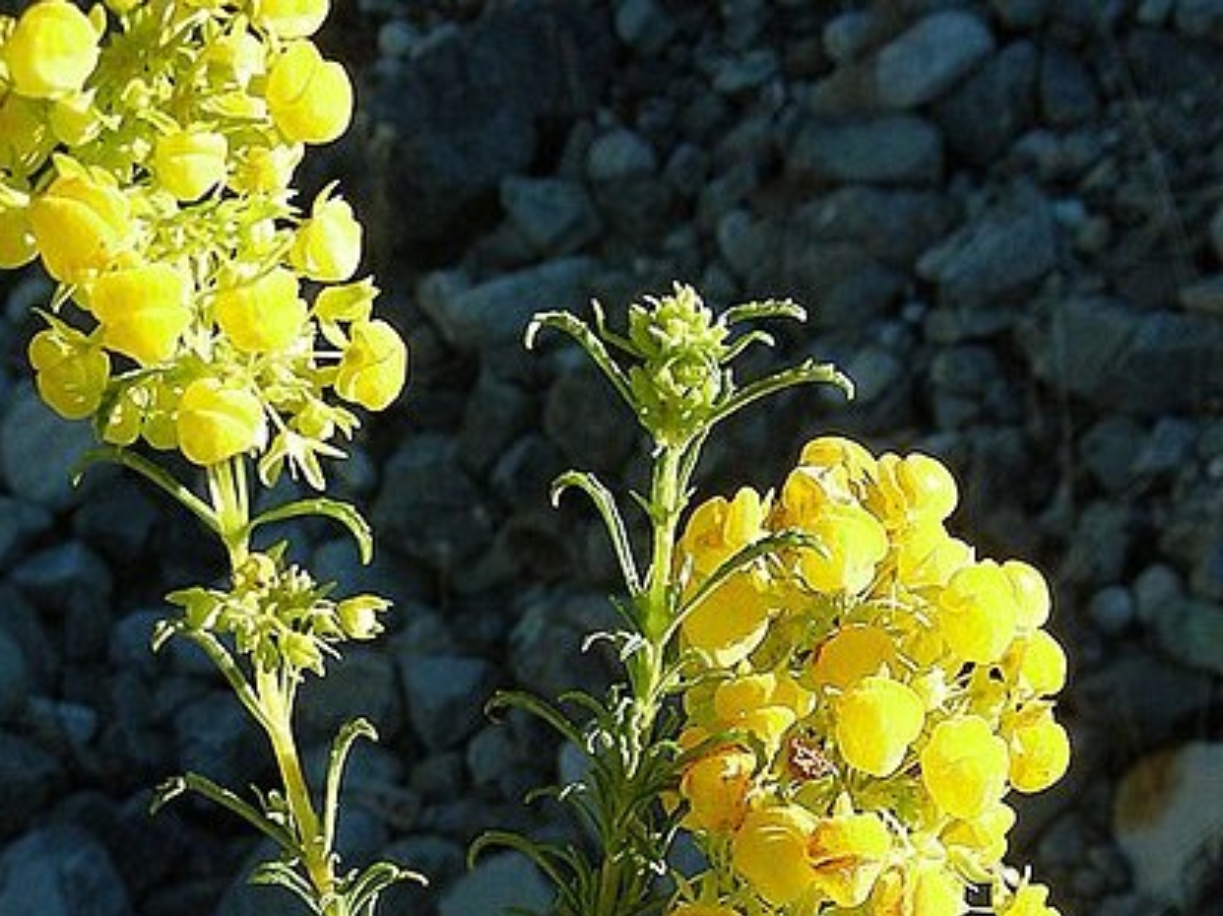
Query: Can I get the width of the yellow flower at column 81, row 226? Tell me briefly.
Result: Looks like 12 millimeters.
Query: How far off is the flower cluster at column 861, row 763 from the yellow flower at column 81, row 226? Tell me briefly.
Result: Around 112 millimeters.
